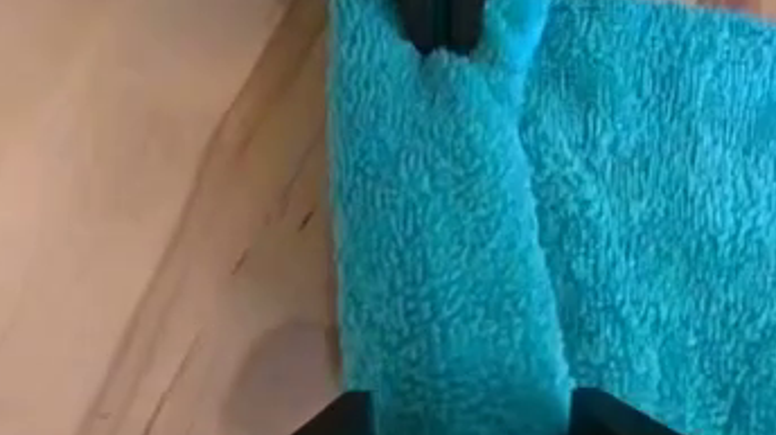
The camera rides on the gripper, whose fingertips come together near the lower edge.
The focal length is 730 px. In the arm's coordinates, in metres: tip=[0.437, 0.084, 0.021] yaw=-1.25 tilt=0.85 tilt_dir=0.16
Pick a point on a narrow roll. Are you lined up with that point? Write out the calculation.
Narrow roll: at (445, 316)
Going straight down, the gripper lands at: (469, 423)
Offset right in the picture ≈ -0.003 m
Offset up in the picture ≈ 0.019 m
Picture right, in the arm's axes = (cos(yaw), sin(yaw)) = (cos(-1.25), sin(-1.25)) = (0.315, -0.949)
Picture up, in the arm's axes = (-sin(yaw), cos(yaw)) = (0.949, 0.315)
Move = offset right * picture right + offset up * picture up = -0.003 * (0.315, -0.949) + 0.019 * (0.949, 0.315) = (0.017, 0.009) m
New position = tip + move = (0.437, 0.084) + (0.017, 0.009) = (0.454, 0.093) m
Length of the move = sqrt(0.017^2 + 0.009^2) = 0.019 m
Lined up (within 0.02 m)? 0.019 < 0.02, so yes
